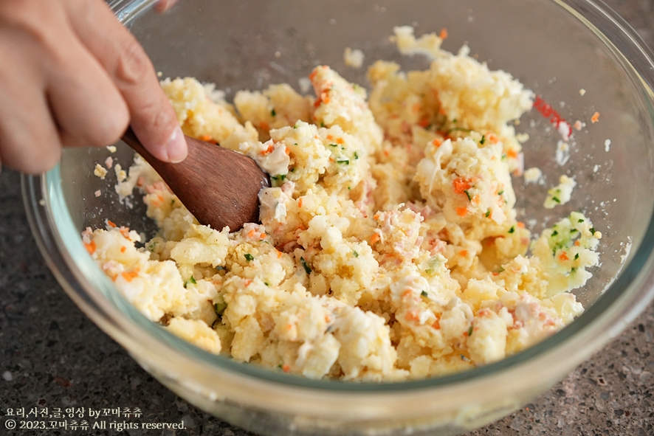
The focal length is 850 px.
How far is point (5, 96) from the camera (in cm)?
26.3
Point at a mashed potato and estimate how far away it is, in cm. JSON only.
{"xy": [359, 226], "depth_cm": 36.1}
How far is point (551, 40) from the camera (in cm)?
39.8
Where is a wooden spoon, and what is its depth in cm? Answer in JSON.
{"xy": [212, 182], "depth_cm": 34.0}
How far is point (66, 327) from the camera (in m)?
0.38
